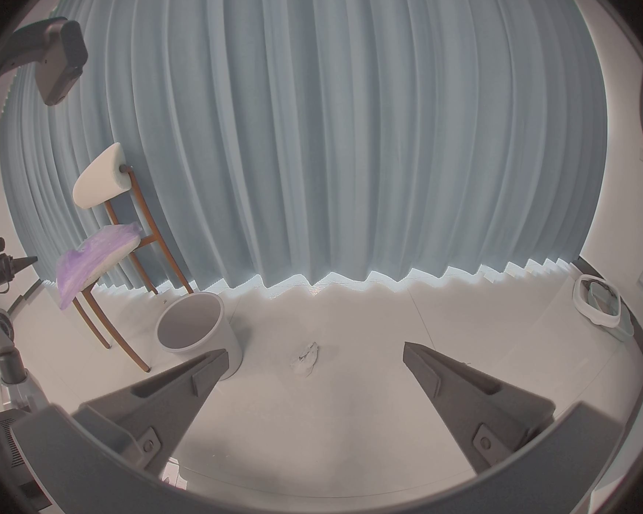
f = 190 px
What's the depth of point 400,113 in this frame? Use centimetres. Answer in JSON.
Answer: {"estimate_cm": 48.9}
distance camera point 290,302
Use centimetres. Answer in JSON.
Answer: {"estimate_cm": 76.6}
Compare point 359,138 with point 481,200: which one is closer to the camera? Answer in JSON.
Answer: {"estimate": "point 359,138"}
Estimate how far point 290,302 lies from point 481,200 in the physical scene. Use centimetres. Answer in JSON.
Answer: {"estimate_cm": 92.7}
